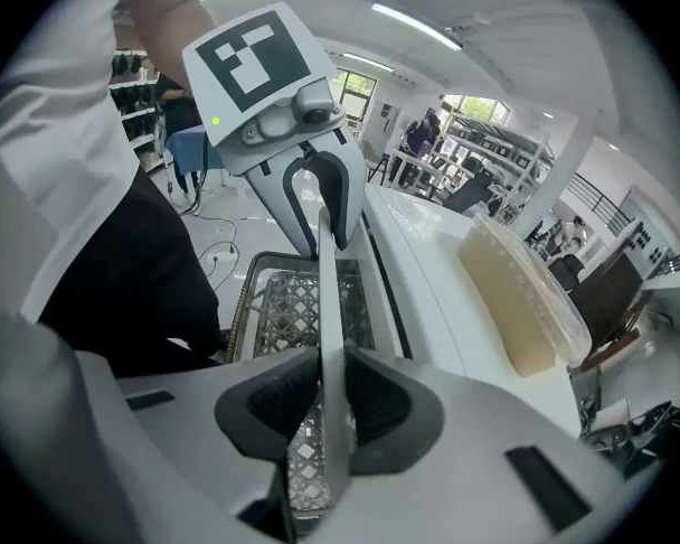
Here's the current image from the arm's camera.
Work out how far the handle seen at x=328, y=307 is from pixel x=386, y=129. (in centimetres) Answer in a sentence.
From the handle seen at x=328, y=307 to pixel x=386, y=129 it is 594.7 cm.

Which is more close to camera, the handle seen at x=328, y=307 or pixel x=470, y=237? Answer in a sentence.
Of pixel x=470, y=237 and the handle seen at x=328, y=307, the one nearer the lens is the handle seen at x=328, y=307.

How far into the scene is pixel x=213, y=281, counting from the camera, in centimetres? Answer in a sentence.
Measured from the camera, pixel x=213, y=281 is 102.2 cm away.

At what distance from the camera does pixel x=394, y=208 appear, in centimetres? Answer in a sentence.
The distance between the lens and pixel x=394, y=208 is 19.1 cm.

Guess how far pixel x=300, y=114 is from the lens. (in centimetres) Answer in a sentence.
The distance from the camera to pixel x=300, y=114 is 9.2 cm.

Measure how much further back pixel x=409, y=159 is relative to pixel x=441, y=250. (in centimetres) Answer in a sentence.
The difference in camera distance, pixel x=409, y=159 minus pixel x=441, y=250, is 215.1 cm.

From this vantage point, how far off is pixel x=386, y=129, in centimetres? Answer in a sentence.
The camera sees pixel x=386, y=129 at a depth of 405.4 cm.

